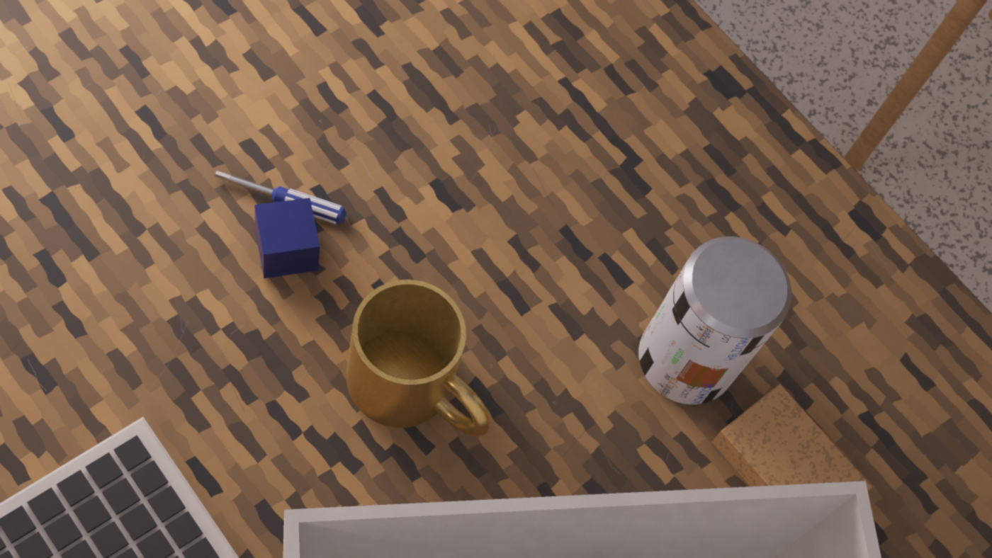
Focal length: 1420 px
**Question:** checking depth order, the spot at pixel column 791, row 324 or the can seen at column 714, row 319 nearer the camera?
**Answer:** the can seen at column 714, row 319

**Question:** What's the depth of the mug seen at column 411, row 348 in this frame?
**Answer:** 0.914 m

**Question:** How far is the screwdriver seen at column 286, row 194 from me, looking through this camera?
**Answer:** 0.939 m

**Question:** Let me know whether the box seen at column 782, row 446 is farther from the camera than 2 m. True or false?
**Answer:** false

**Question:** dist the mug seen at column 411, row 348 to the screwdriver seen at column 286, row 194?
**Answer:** 0.134 m

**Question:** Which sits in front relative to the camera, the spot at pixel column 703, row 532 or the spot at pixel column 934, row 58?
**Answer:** the spot at pixel column 703, row 532

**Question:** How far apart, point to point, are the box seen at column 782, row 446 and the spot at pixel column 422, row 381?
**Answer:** 0.241 m

